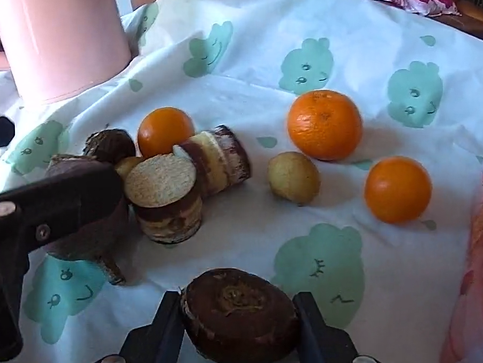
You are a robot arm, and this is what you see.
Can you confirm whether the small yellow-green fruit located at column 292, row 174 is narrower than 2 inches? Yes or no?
yes
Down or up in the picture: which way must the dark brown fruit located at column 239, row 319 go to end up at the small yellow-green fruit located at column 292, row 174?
up
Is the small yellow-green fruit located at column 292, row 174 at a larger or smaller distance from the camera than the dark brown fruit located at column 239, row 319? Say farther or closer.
farther
